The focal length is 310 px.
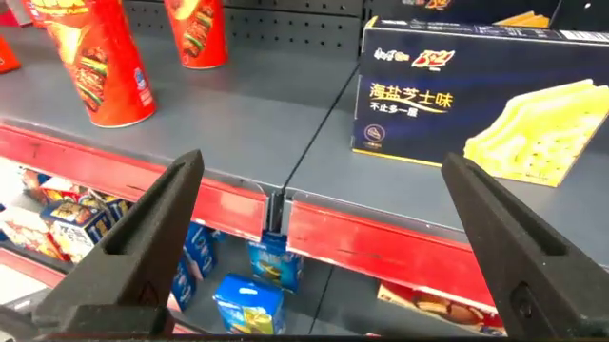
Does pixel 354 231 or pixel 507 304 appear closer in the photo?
pixel 507 304

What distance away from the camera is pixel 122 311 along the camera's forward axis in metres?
0.062

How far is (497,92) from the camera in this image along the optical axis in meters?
0.220

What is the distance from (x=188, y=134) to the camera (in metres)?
0.308

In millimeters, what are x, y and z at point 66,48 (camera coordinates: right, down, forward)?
(-201, -105, 263)

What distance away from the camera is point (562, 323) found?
0.212ft

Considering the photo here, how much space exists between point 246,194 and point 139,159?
113 mm

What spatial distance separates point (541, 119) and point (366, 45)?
13.6 centimetres

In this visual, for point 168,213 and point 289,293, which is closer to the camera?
point 168,213

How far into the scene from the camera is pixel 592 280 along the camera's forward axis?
6.8 cm

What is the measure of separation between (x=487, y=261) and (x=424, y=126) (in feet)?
0.587

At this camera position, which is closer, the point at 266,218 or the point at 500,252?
the point at 500,252

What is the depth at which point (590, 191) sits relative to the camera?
0.241 metres

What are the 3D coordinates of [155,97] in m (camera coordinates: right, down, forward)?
(-0.176, -0.089, 0.371)

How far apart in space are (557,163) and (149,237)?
28.0 centimetres

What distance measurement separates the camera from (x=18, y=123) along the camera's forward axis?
337 millimetres

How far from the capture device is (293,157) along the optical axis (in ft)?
0.919
